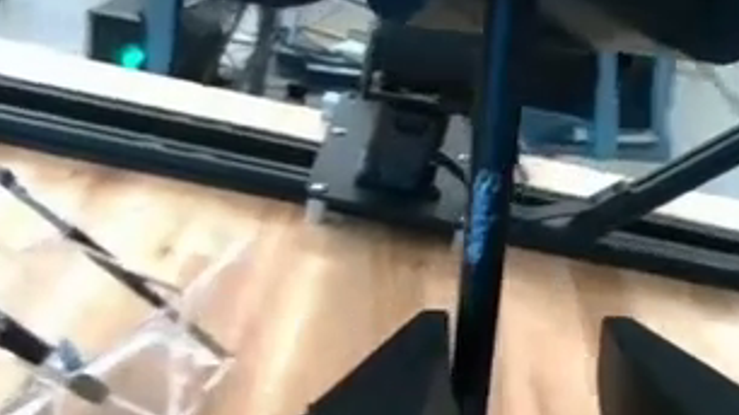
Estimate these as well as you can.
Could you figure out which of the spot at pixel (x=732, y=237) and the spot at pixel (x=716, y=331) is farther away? the spot at pixel (x=732, y=237)
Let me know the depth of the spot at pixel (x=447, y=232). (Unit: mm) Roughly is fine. 565 millimetres
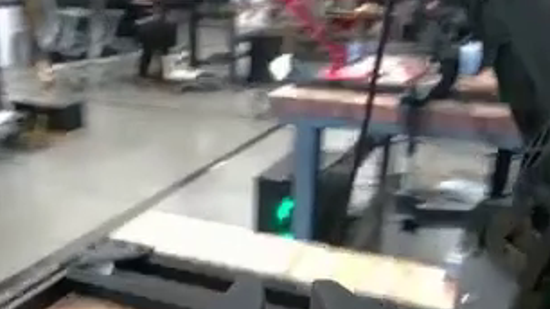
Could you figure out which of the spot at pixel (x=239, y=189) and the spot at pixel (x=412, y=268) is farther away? the spot at pixel (x=239, y=189)
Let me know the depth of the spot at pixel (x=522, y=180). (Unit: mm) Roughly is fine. 348 millimetres
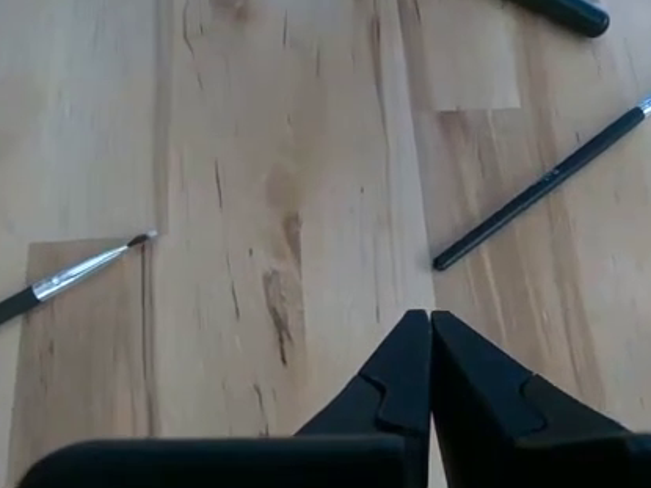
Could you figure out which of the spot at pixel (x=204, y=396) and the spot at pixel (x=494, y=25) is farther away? the spot at pixel (x=494, y=25)
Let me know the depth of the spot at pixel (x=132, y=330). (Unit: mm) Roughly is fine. 168 millimetres
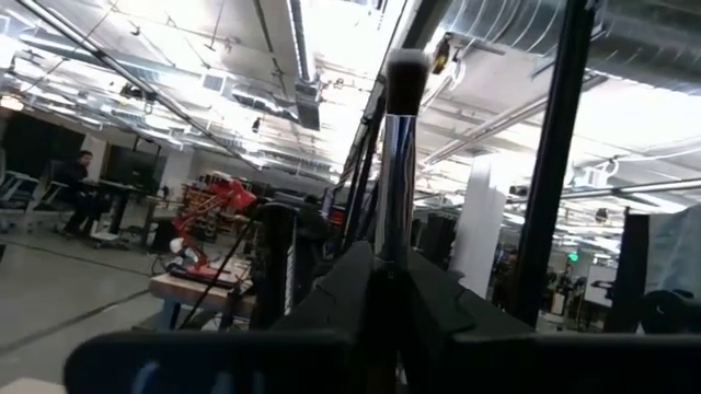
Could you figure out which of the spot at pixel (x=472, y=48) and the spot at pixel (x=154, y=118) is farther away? the spot at pixel (x=154, y=118)
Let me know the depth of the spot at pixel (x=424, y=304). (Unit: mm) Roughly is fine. 70 millimetres
